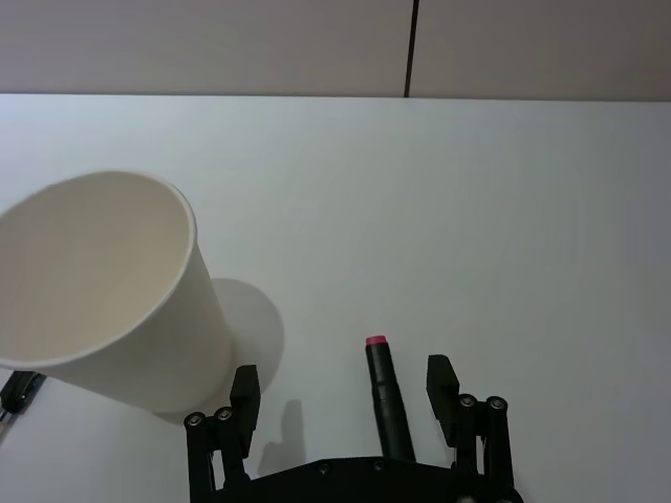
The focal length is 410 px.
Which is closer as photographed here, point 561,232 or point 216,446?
point 216,446

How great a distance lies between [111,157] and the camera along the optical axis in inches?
13.98

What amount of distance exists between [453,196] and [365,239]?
0.08 metres

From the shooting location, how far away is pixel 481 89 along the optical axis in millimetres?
372

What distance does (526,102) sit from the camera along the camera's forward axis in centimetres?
36.9

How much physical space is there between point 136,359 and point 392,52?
31.6cm

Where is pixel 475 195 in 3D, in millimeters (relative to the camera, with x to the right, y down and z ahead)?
(108, -43, 312)

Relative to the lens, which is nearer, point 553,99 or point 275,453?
point 275,453

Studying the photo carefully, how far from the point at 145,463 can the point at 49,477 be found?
0.05 meters

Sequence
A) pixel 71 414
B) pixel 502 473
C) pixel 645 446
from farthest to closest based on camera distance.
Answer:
pixel 71 414, pixel 645 446, pixel 502 473

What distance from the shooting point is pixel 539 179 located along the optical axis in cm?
31.8

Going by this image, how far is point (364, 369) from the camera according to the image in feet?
0.79

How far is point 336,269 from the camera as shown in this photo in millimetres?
281

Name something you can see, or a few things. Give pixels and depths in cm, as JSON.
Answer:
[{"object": "red-tipped pen", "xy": [385, 393], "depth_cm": 21.6}]

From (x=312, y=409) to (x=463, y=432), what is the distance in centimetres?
11.0

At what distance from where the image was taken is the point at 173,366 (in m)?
0.18

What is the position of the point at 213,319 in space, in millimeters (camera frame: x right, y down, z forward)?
(-58, 33, 200)

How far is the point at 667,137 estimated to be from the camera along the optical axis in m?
0.33
